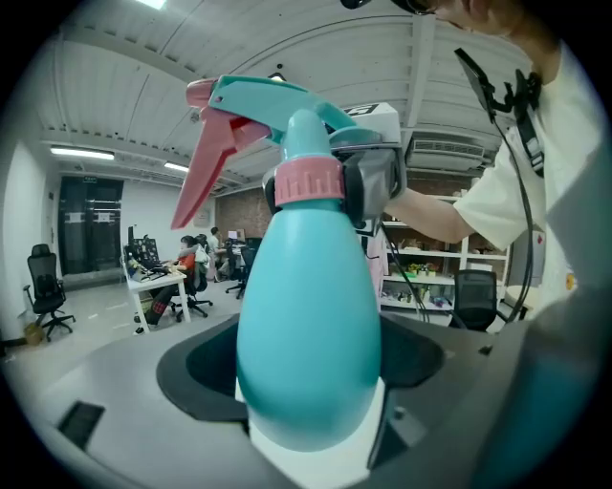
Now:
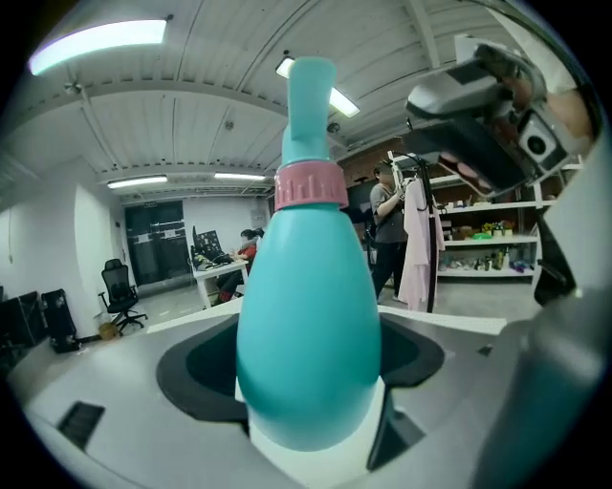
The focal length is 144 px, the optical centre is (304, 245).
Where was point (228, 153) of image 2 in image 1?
[185, 143]
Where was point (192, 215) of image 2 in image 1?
[131, 200]
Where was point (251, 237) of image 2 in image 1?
[191, 244]
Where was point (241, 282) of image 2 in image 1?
[176, 293]
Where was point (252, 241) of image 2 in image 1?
[192, 249]
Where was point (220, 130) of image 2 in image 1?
[184, 119]
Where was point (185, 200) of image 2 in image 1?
[127, 181]
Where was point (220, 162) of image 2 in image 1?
[174, 151]
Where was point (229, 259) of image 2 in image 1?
[167, 270]
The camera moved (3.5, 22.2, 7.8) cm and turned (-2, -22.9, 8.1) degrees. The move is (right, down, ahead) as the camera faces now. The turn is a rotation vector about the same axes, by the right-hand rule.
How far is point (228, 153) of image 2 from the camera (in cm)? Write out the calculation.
Match in image 1: (185, 143)
Lens distortion: too large to triangulate
Depth by eye ~ 256.5 cm
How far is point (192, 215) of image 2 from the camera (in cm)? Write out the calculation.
Match in image 1: (131, 200)
Lens distortion: too large to triangulate
Depth by eye ~ 388.0 cm
